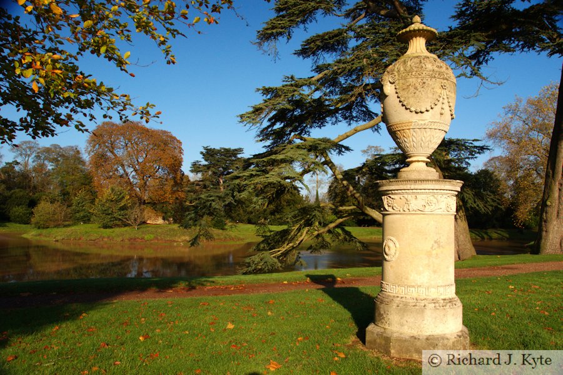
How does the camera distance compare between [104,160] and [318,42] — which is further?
[104,160]

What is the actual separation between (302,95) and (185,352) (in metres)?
9.62

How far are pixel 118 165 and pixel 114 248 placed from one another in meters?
10.5

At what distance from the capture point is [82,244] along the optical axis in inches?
1359

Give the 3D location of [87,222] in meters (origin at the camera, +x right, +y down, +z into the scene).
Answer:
(-21.26, 3.80, 43.88)

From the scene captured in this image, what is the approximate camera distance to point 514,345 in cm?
465

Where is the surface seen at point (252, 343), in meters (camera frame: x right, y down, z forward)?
(-0.37, 1.97, 5.05)

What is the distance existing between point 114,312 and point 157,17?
4803mm

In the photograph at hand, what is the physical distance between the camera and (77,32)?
17.2ft

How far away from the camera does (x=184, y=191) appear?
40.8m

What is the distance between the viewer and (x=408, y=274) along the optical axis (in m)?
4.68

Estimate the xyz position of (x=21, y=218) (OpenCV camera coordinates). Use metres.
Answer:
(-31.14, 3.71, 48.03)

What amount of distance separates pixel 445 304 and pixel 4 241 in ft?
131

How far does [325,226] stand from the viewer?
1436cm

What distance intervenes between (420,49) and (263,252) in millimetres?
8825

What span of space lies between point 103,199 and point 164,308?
114 feet

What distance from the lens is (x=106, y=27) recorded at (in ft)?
18.5

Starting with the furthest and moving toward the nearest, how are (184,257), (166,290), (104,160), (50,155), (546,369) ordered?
(50,155) > (104,160) > (184,257) > (166,290) > (546,369)

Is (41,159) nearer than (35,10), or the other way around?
(35,10)

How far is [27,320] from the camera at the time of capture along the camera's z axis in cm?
630

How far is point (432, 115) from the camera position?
16.0 ft

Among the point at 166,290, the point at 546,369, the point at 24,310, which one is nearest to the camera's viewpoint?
the point at 546,369

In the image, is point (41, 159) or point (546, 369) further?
point (41, 159)
